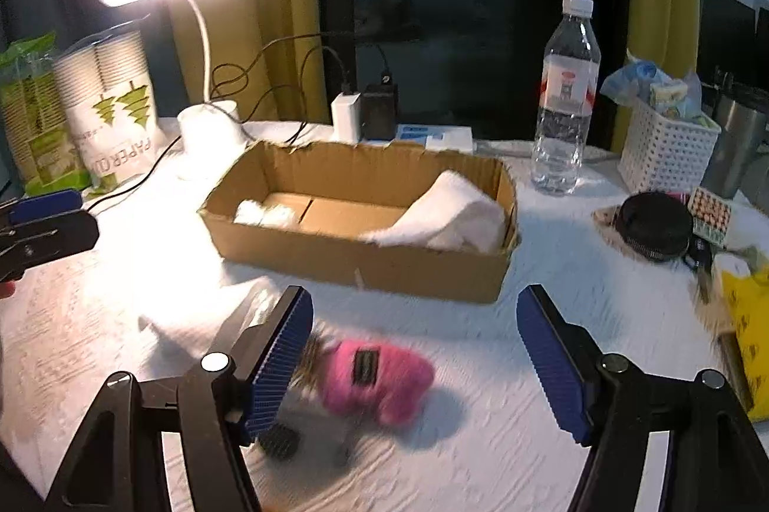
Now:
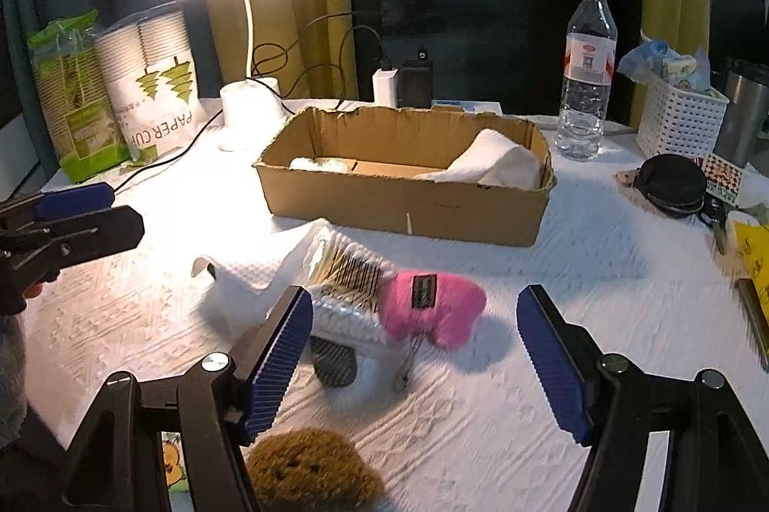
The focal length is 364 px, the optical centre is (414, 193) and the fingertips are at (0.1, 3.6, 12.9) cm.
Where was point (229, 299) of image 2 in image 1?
[172, 361]
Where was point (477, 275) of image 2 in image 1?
[430, 339]
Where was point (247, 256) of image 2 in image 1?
[186, 319]
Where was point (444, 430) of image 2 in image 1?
[386, 508]
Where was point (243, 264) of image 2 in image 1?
[182, 328]
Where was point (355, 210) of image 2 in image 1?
[302, 262]
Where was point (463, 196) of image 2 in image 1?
[413, 258]
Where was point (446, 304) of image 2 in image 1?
[388, 383]
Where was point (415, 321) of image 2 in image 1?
[356, 397]
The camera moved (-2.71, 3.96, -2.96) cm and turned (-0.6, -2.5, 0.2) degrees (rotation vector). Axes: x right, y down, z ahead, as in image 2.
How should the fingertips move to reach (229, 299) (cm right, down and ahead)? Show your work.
Same point in image 1: (172, 361)
Lens distortion: too large to triangulate
Depth: about 23.2 cm
Right of the camera: about -13.4 cm
Down from the camera: about 7.7 cm
Offset = (right, down, depth) - fingertips = (-13.4, 7.7, 23.2) - (0.1, 3.6, 12.9) = (-13.5, 4.1, 10.3) cm
If I closed now, would that point be between the fingertips? no
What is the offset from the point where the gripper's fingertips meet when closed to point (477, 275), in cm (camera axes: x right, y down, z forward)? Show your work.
Same point in image 1: (430, 339)
Lens distortion: too large to triangulate
Depth: about 28.7 cm
Right of the camera: about 5.1 cm
Down from the camera: about 6.6 cm
Offset = (right, down, depth) - fingertips = (5.1, 6.6, 28.7) - (0.1, 3.6, 12.9) = (5.0, 3.0, 15.8) cm
If I closed now, would that point be between the fingertips? no
